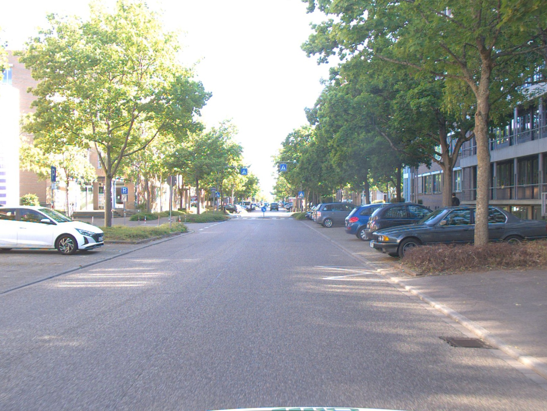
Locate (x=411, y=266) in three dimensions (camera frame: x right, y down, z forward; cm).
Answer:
(319, 136, 1272)

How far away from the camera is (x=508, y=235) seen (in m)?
14.8

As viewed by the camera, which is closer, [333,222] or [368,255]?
[368,255]

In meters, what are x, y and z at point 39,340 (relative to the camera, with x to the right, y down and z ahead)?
(-2.70, 1.49, 6.45)

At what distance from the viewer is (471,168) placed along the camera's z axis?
169 ft

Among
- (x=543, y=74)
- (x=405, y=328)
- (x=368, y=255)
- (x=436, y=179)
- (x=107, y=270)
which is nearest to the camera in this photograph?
(x=405, y=328)

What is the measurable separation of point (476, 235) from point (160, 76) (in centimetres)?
1580

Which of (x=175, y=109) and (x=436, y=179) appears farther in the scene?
(x=436, y=179)

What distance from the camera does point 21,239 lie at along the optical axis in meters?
17.4

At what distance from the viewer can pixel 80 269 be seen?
46.6 ft

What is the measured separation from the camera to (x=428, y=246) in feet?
42.6

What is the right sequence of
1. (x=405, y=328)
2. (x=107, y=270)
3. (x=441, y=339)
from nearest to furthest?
(x=441, y=339), (x=405, y=328), (x=107, y=270)

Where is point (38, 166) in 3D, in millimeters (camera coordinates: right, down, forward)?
(-18118, -2867, 43066)

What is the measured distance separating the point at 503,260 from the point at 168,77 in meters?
15.3

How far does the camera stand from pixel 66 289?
10.5 m

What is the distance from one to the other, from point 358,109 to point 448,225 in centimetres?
1485

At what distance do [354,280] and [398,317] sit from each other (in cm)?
372

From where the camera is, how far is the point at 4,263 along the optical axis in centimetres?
1530

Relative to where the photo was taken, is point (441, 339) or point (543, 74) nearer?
point (441, 339)

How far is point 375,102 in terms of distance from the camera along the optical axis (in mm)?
32116

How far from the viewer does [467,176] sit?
5266 cm

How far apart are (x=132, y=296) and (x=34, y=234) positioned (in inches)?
375

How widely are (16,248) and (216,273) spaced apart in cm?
841
